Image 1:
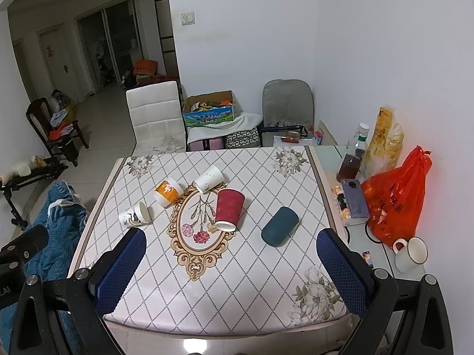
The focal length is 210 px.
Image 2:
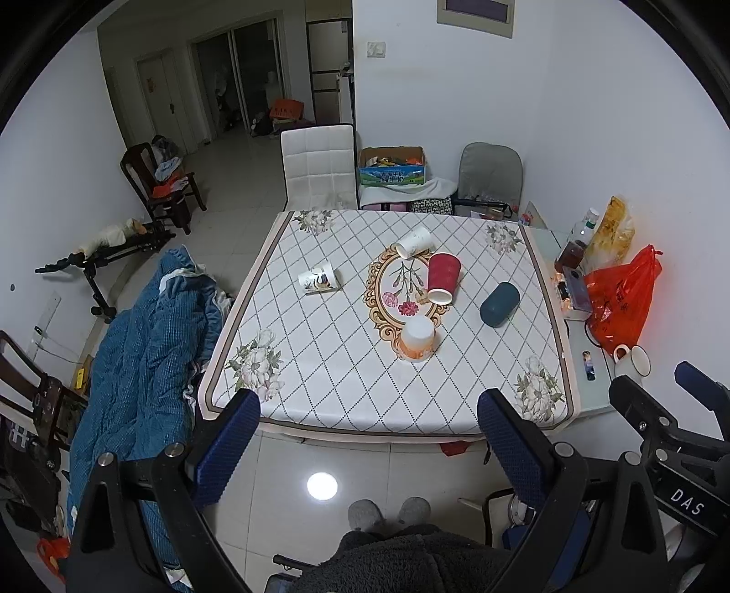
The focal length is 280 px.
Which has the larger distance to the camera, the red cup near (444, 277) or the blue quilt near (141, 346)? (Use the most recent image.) the blue quilt
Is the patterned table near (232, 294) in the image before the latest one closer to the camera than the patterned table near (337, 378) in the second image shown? yes
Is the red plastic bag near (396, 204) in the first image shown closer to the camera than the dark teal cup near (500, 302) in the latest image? yes
